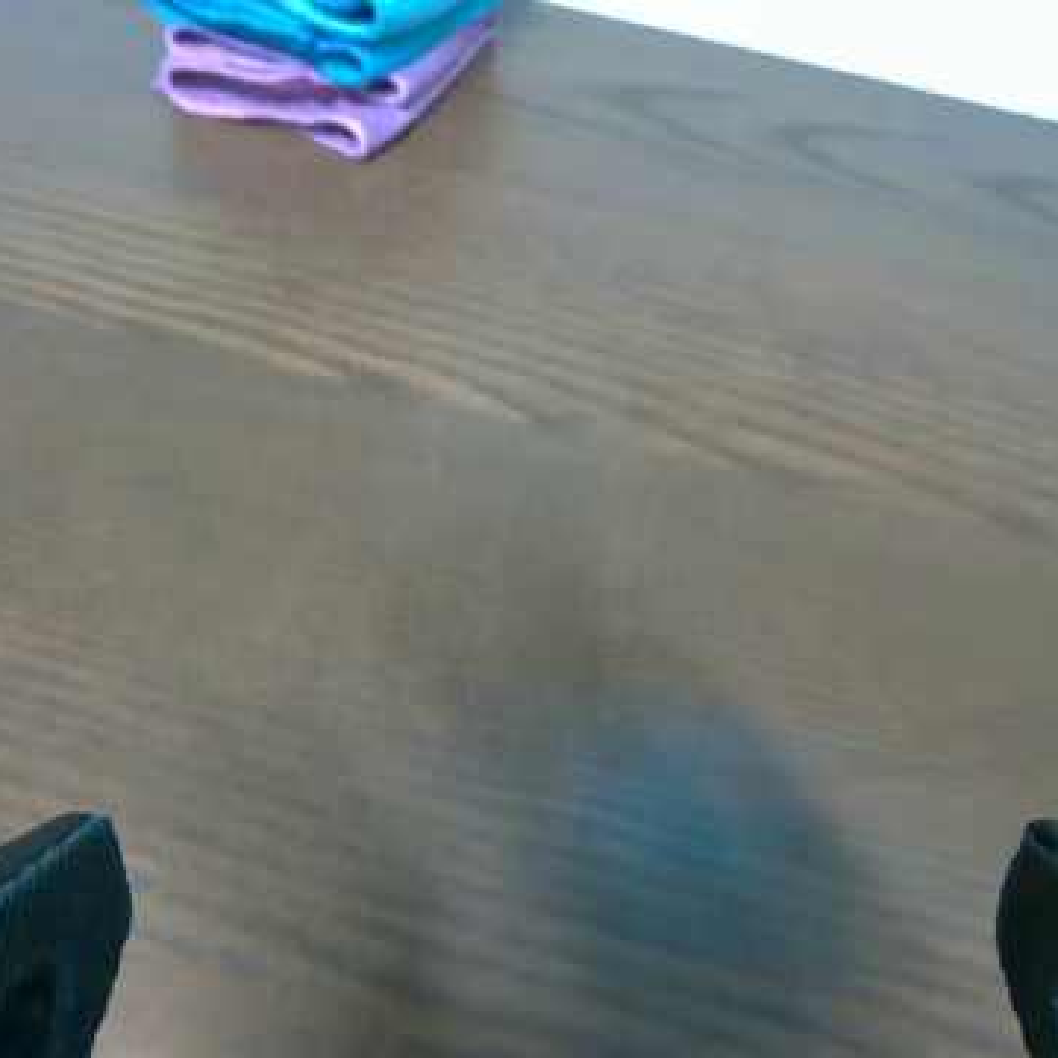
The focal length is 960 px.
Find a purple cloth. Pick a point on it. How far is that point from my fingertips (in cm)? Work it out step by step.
Where the fingertips would meet: pixel (547, 868), depth: about 9.5 cm
Purple cloth: pixel (227, 77), depth: about 40.5 cm
Ahead = object depth - fingertip depth = 40.5 - 9.5 = 31.0 cm
Right of the fingertips: about -14.0 cm
Down from the fingertips: about -22.7 cm
Distance = sqrt(ahead^2 + right^2 + down^2) = sqrt(31.0^2 + (-14.0)^2 + (-22.7)^2) = 40.9 cm
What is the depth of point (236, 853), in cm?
21.4
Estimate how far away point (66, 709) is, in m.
0.230
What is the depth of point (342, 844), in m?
0.219
